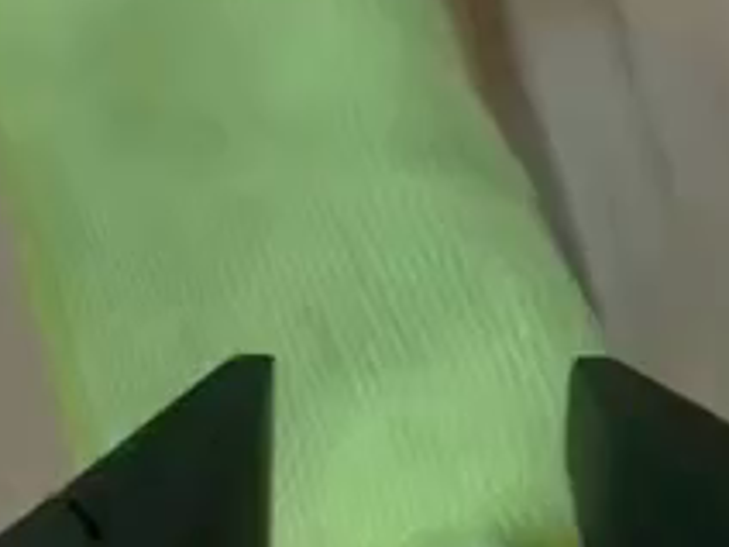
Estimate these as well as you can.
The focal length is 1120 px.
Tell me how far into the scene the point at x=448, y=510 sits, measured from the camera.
0.161 m
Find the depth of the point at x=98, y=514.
0.071 m
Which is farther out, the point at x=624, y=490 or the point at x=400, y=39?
The point at x=400, y=39
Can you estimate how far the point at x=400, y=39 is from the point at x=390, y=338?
0.049 m
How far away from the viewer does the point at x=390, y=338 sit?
0.168 m
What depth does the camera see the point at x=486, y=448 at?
0.162 m
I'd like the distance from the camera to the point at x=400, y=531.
0.161 m
